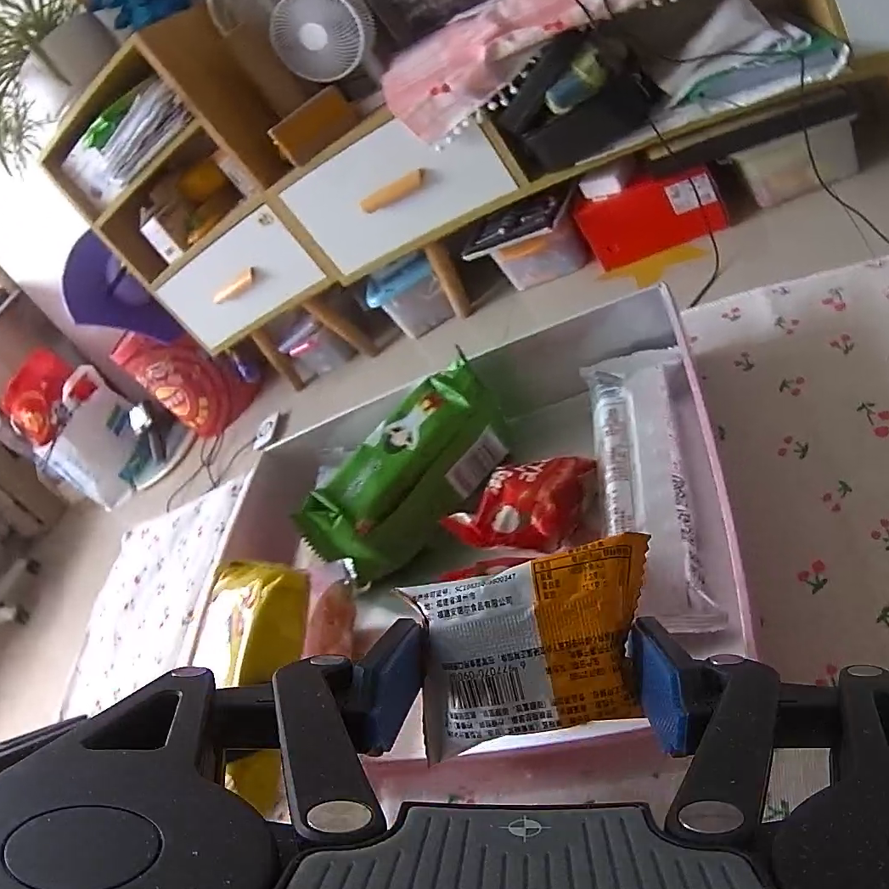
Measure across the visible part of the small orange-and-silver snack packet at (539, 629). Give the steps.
Actual size ≈ 3.6 cm
Endpoints: (523, 564), (564, 727)
Size in the image = √((564 - 523)² + (727 - 564)²) = 168 px
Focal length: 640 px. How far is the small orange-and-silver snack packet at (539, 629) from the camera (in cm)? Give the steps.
Depth = focal length · actual size / size in the image = 640 · 3.6 / 168 = 13.7 cm
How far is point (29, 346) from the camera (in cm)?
149.9
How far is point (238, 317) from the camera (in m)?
1.143
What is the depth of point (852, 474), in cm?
21.5
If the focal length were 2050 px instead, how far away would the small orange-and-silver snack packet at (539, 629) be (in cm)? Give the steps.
Depth = focal length · actual size / size in the image = 2050 · 3.6 / 168 = 43.9 cm
